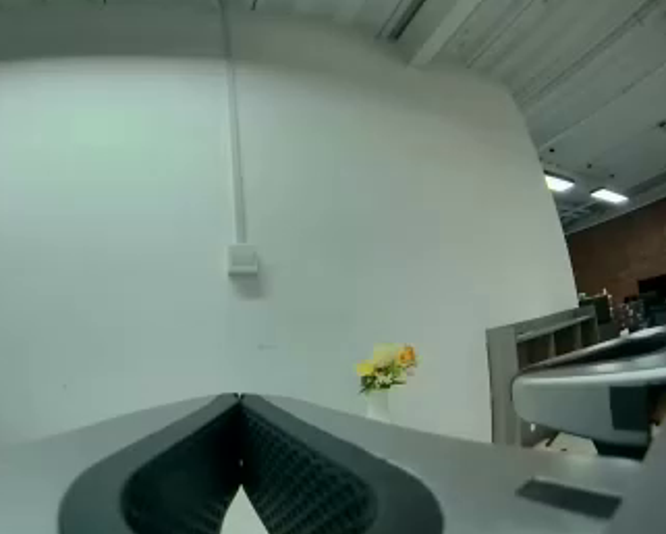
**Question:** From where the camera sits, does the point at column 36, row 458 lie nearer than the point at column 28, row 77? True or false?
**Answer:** True.

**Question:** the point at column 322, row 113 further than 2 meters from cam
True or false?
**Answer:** False.

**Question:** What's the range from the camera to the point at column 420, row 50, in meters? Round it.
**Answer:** Seen from the camera, the point at column 420, row 50 lies at a depth of 1.6 meters.

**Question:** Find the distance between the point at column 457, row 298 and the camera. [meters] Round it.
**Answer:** The camera is separated from the point at column 457, row 298 by 1.3 meters.

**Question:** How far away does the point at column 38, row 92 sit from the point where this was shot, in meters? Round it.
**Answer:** The photo places the point at column 38, row 92 at a depth of 0.7 meters.

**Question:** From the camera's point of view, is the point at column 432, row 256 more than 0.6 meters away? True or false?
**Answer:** True.

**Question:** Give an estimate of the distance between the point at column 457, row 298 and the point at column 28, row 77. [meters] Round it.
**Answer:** A straight line from the point at column 457, row 298 to the point at column 28, row 77 would be 1.9 meters long.

